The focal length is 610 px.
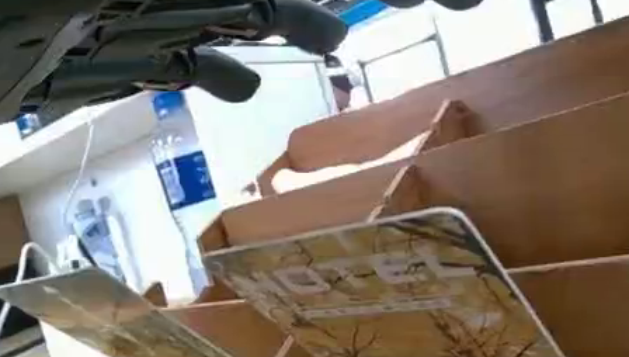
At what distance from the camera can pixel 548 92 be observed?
0.250m

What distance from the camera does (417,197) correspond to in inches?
8.99

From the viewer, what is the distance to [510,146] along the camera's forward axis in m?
0.213

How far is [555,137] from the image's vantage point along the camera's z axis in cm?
20.5

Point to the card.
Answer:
(389,295)

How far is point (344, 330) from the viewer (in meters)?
0.117

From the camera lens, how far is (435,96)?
0.914 ft

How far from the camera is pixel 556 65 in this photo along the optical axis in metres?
0.247
